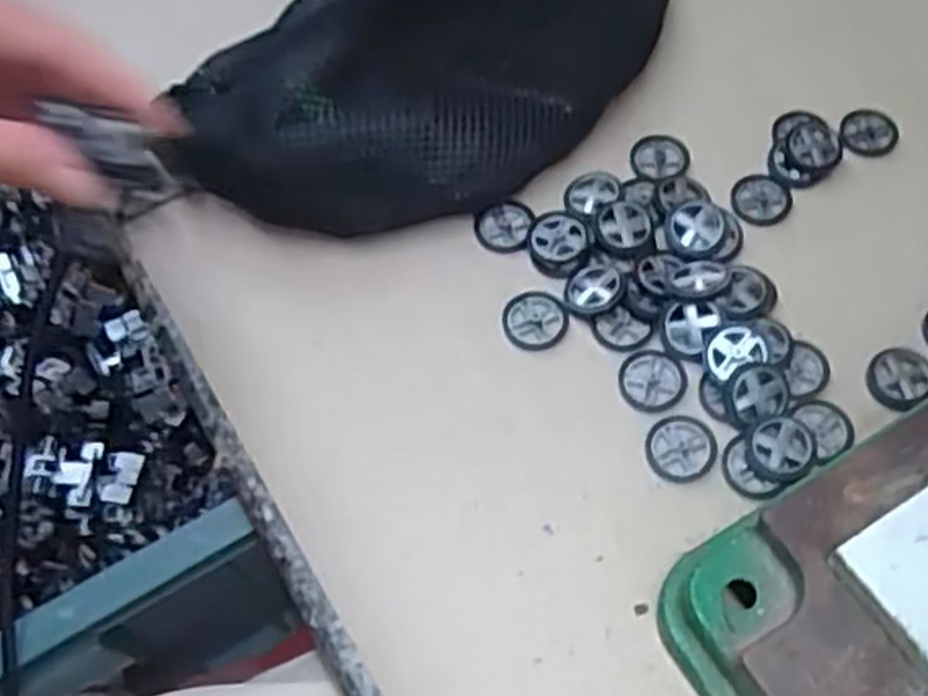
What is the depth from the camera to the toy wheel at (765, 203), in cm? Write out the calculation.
Edge pixels: (730, 200), (792, 200)
Physical size across the line of sight ≈ 2.9 cm
Apparent size = 792 - 730 = 62 px
Focal length ≈ 950 px
Depth = focal length * physical size / apparent size = 950 * 2.9 / 62 = 44.4 cm
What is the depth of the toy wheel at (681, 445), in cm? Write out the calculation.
Edge pixels: (644, 449), (718, 449)
Physical size across the line of sight ≈ 2.9 cm
Apparent size = 718 - 644 = 74 px
Depth = focal length * physical size / apparent size = 950 * 2.9 / 74 = 37.2 cm
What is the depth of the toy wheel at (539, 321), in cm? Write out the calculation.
Edge pixels: (500, 321), (569, 321)
Physical size across the line of sight ≈ 2.9 cm
Apparent size = 569 - 500 = 69 px
Depth = focal length * physical size / apparent size = 950 * 2.9 / 69 = 39.9 cm
